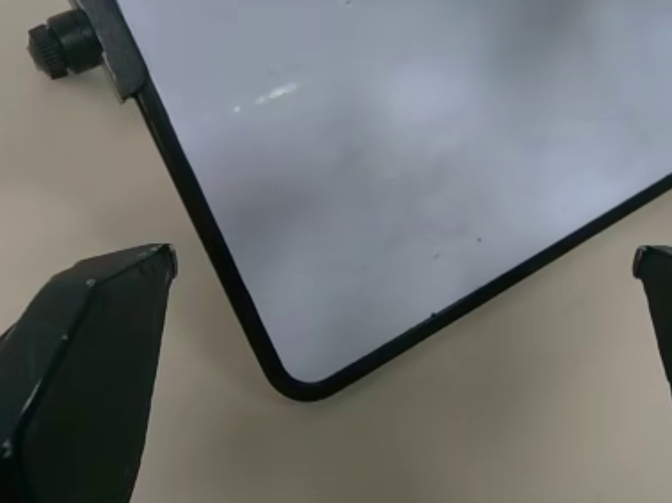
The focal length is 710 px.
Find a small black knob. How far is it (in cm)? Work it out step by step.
Pixel: (64, 47)
Edges: (34, 62), (92, 32)
Size in pixels = √((92 − 34)² + (62 − 32)²) = 65 px
Real size ≈ 1.4 cm
Distance from the camera = focal length × real size / size in pixels = 710 × 1.4 / 65 = 15.3 cm
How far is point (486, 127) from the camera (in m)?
0.20
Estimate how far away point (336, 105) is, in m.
0.18
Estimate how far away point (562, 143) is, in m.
0.21
